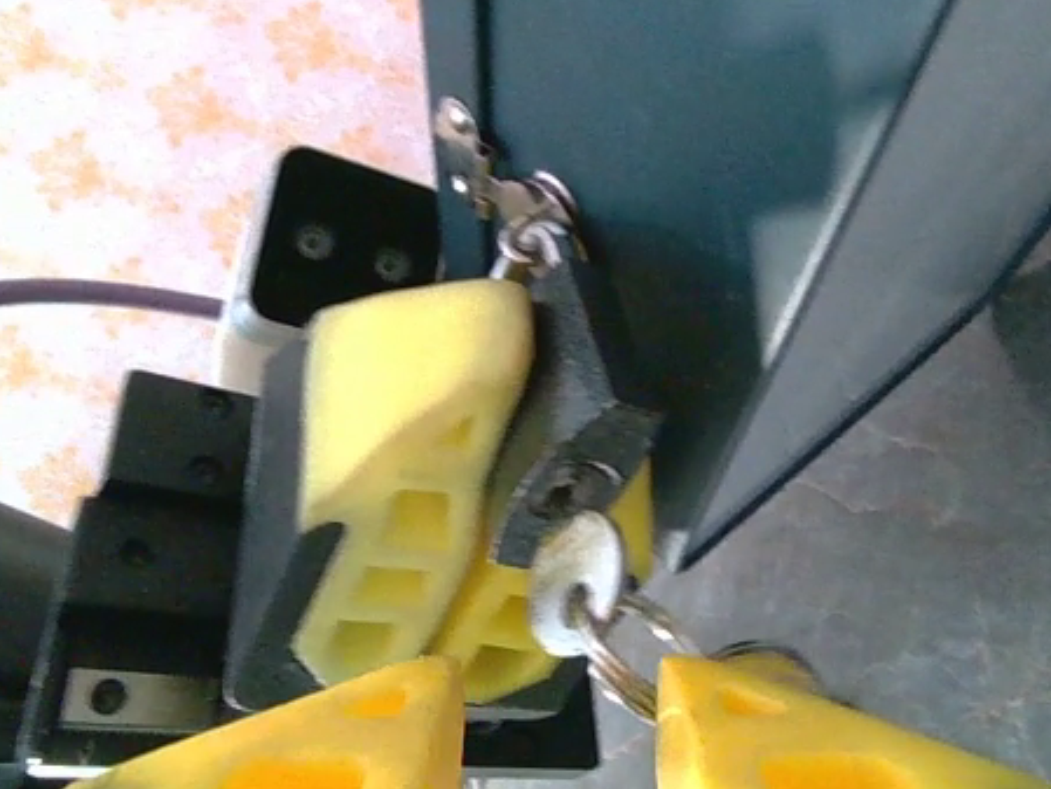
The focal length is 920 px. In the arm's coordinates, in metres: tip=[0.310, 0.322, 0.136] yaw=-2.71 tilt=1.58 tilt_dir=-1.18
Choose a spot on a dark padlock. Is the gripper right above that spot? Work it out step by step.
Dark padlock: pixel (593, 415)
Spot straight below the gripper: right of the image
Error right in the image ≈ 0.020 m (measured parallel to the ground, though from here the point appears left of the landing spot)
Error up in the image ≈ 0.024 m
Image right, in the arm's axes = (cos(yaw), sin(yaw)) = (cos(-2.71), sin(-2.71)) = (-0.908, -0.418)
Image up, in the arm's axes = (-sin(yaw), cos(yaw)) = (0.418, -0.908)
Move = error right × image right + error up × image up = 0.020 × (-0.908, -0.418) + 0.024 × (0.418, -0.908) = (-0.008, -0.030) m
New position = tip + move = (0.310, 0.322) + (-0.008, -0.030) = (0.302, 0.292) m
Length of the move = √((-0.008)² + (-0.030)²) = 0.031 m
Lined up (within 0.02 m)? 0.031 ≥ 0.02, so no
